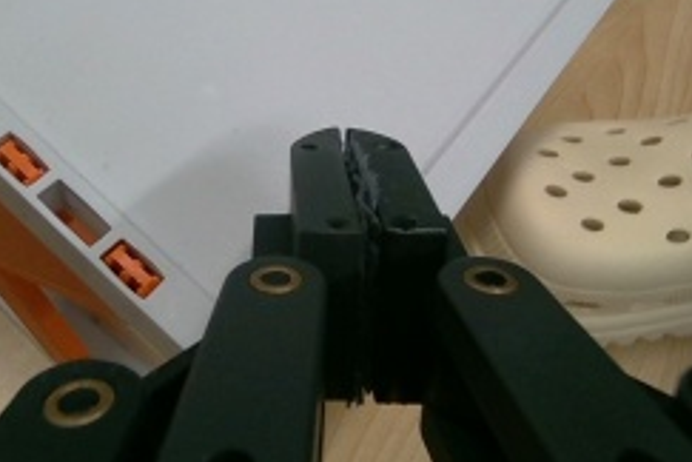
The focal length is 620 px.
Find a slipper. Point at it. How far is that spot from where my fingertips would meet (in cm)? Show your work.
Where the fingertips would meet: pixel (337, 185), depth ≈ 11.2 cm
Slipper: pixel (662, 215), depth ≈ 24.9 cm
Forward = object depth − fingertip depth = 24.9 − 11.2 = 13.7 cm
Right of the fingertips ≈ 14.4 cm
Down from the fingertips ≈ 1.5 cm
Total distance = √(forward² + right² + down²) = √(13.7² + 14.4² + 1.5²) = 19.9 cm
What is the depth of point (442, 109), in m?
0.147
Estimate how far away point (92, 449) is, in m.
0.052
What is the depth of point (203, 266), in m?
0.102
